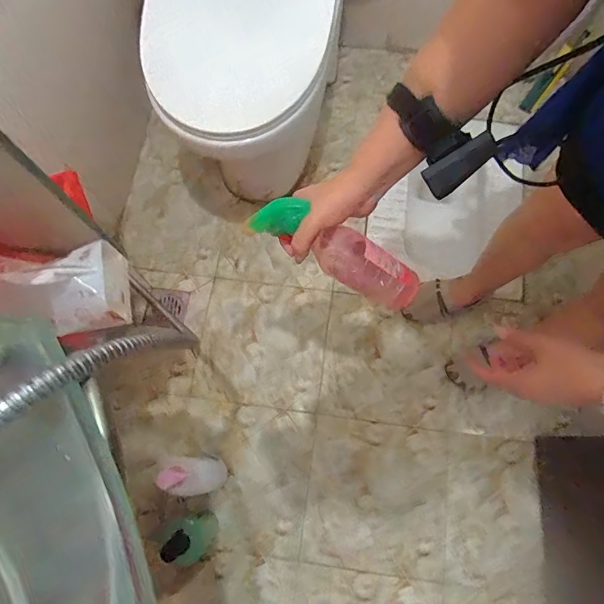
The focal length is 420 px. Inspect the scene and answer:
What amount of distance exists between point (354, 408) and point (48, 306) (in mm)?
666

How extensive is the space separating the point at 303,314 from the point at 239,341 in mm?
168

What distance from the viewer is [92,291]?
0.47m

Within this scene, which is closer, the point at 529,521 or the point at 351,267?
the point at 351,267

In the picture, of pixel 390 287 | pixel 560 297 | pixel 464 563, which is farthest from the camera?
pixel 560 297

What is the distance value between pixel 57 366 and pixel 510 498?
948mm

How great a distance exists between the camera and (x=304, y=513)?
0.89 metres

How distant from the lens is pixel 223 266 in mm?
1093

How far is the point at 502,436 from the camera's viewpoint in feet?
3.01

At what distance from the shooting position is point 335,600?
840 millimetres

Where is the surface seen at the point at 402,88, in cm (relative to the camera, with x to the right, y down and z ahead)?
(9.3, -19.5, 38.2)

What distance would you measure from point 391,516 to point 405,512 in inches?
1.18

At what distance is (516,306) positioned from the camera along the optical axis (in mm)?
1001

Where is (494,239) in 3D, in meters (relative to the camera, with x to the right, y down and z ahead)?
(0.361, -0.116, 0.768)

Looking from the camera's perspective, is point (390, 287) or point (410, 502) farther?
point (410, 502)

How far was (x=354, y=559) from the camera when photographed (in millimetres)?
851

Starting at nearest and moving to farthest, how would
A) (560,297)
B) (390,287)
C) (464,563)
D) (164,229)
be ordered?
(390,287), (464,563), (560,297), (164,229)

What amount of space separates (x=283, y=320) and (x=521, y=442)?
0.61m

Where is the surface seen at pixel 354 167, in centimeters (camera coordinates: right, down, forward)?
(5.4, -13.5, 42.2)

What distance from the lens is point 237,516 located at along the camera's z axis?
0.89 metres

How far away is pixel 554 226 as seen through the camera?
64.8 cm

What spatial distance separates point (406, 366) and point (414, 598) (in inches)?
18.72
